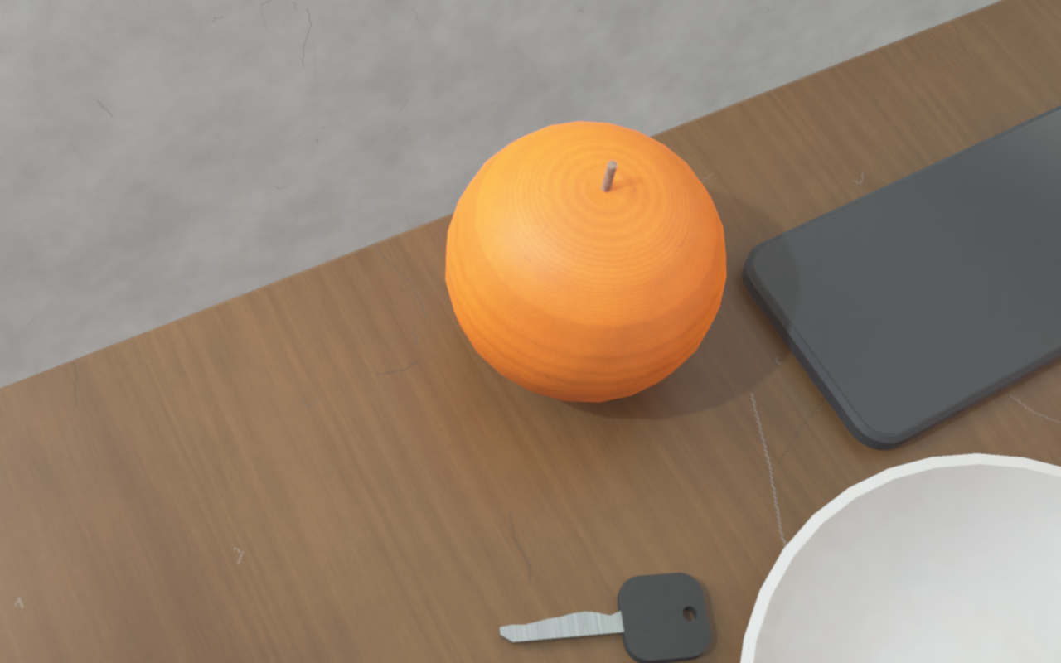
<question>Tell me how far into the scene the key at x=636, y=620 sits, measured from the camera. Answer in centimeters. Digits only.</question>
<answer>34.7</answer>
<question>Let me know the depth of point x=990, y=465. Answer in centimeters. Digits only.</question>
<answer>35.0</answer>
<question>Is point x=1048, y=371 less than 60 centimeters out from the lens?</question>
<answer>yes</answer>
<question>At what distance from the camera does point x=476, y=638 appear? Answer in centimeters. Digits only.</question>
<answer>34.4</answer>
<question>So how far away from us is point x=1044, y=303 in this picture? Answer in centimeters. Digits only.</question>
<answer>40.5</answer>
<question>how far away is point x=1003, y=188 from the camera in this shot
Answer in centimeters. Digits only.</question>
<answer>42.5</answer>
<question>What's the depth of point x=685, y=124 in this frame? Answer in centimeters. Digits only.</question>
<answer>43.4</answer>
<question>Tell me the distance from the viewpoint to point x=927, y=44. Answer in centimeters. Digits only.</question>
<answer>46.3</answer>
